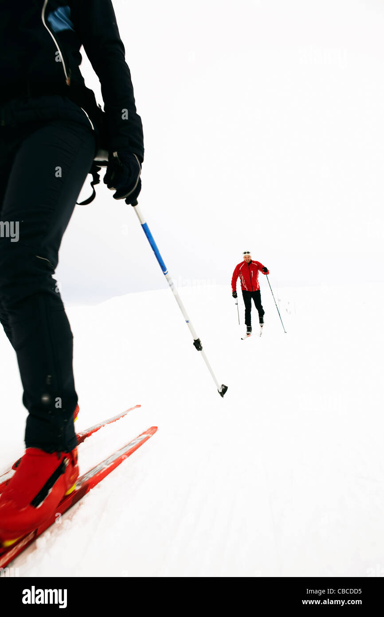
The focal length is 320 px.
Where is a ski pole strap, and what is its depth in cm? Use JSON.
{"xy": [92, 184], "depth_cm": 117.0}
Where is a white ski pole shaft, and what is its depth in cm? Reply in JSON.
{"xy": [176, 297], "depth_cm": 160.5}
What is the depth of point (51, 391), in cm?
83.4
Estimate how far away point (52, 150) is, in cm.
88.5
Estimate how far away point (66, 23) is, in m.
0.976
